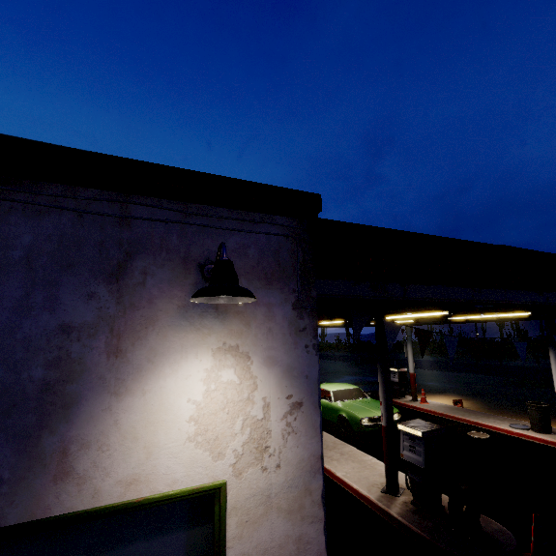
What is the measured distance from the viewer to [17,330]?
2101 mm

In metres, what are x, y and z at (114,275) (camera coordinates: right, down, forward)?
(-1.24, -0.02, 2.38)

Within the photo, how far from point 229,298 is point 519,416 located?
1575cm

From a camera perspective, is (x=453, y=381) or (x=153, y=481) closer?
(x=153, y=481)

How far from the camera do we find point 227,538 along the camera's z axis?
2357mm

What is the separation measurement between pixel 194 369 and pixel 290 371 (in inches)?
33.3

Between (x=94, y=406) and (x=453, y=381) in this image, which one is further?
(x=453, y=381)

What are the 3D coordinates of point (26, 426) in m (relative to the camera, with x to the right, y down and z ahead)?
(-1.63, 0.97, 2.03)

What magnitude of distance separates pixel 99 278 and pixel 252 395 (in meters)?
1.52

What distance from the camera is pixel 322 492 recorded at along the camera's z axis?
271 cm

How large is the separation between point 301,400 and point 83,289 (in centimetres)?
199

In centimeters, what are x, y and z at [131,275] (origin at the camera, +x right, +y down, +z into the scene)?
(-114, -2, 242)

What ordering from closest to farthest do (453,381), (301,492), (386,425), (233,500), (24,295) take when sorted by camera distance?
(24,295) < (233,500) < (301,492) < (386,425) < (453,381)

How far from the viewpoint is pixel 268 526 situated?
8.15 feet

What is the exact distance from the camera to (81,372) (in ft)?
7.19

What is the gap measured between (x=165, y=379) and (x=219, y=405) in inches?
19.0

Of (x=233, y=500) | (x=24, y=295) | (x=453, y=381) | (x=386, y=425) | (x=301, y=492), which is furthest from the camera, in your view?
(x=453, y=381)

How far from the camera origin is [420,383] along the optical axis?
829 inches

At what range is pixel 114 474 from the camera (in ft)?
7.09

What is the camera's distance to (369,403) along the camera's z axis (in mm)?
11562

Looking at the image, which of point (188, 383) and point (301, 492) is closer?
point (188, 383)

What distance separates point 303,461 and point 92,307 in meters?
2.15

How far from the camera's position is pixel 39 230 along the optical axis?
225cm
